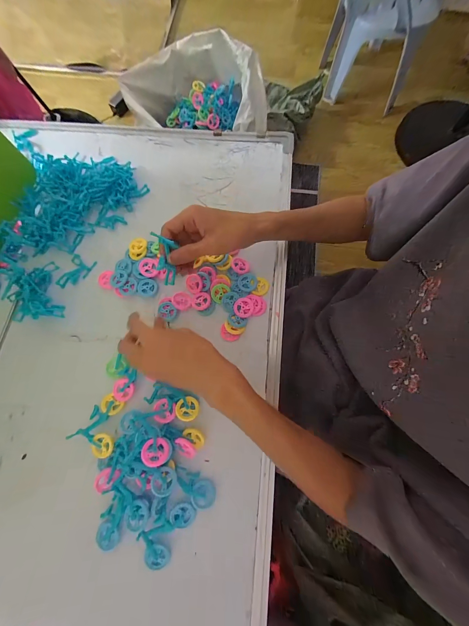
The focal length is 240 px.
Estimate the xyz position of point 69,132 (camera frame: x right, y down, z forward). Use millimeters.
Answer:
(-321, -350, 472)

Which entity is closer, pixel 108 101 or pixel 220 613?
pixel 220 613

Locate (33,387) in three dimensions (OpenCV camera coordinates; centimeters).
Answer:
(-28.5, 10.6, 34.5)

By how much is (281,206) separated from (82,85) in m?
1.412

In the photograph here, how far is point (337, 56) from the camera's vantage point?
0.936 meters

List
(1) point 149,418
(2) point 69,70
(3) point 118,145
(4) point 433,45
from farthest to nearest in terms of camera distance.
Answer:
(2) point 69,70 → (4) point 433,45 → (3) point 118,145 → (1) point 149,418

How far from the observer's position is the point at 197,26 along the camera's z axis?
130.6 cm

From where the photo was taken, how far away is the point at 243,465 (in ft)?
1.257

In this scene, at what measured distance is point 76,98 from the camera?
1.191 meters

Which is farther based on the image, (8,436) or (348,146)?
(348,146)

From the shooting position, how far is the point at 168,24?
1.288m

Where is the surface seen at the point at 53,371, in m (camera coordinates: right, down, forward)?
(-0.263, 0.084, 0.354)

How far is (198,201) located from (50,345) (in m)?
0.330

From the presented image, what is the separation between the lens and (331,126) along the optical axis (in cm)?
103.3

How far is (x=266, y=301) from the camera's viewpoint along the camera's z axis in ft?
1.203

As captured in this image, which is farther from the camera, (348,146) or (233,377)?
(348,146)

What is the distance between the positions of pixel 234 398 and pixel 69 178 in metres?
0.460

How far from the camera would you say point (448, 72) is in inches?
40.92

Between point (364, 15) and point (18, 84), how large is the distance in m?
1.153

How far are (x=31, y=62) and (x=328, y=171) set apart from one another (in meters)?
1.558

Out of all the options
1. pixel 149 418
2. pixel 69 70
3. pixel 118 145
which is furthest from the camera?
pixel 69 70

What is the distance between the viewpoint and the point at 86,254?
1.314ft

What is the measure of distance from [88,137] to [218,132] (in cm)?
25.1
